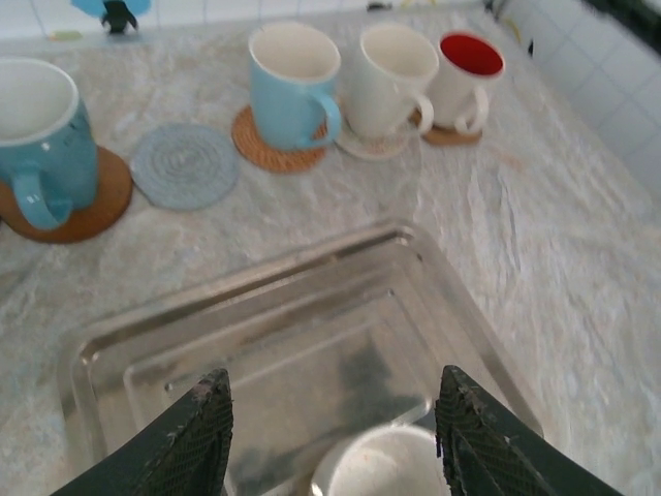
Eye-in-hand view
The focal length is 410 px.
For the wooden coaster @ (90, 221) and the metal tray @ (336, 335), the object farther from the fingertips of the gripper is the wooden coaster.
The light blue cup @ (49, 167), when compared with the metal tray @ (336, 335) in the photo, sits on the left.
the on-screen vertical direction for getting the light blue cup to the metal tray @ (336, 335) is down
